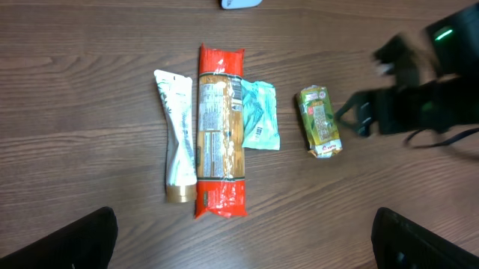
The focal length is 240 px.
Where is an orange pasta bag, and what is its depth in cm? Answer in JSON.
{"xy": [220, 152], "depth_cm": 40.6}
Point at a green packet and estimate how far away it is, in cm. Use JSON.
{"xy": [313, 96], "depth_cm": 46.5}
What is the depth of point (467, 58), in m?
0.24
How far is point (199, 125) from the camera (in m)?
0.42
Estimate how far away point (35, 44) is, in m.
0.38
